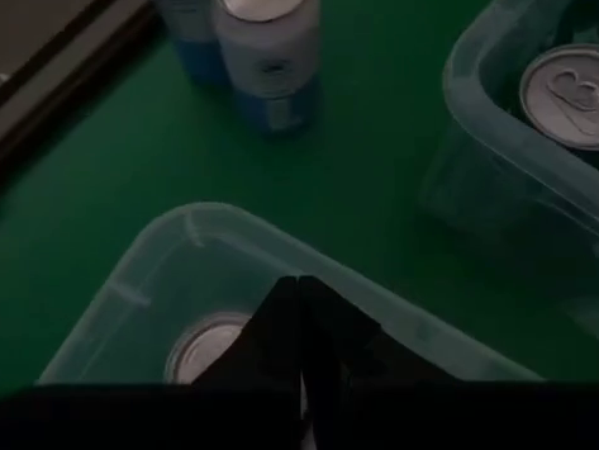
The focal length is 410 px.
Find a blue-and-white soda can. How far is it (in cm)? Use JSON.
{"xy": [267, 23], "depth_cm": 22.3}
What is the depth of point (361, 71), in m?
0.340
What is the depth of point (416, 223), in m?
0.300
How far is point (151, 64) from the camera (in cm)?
36.8
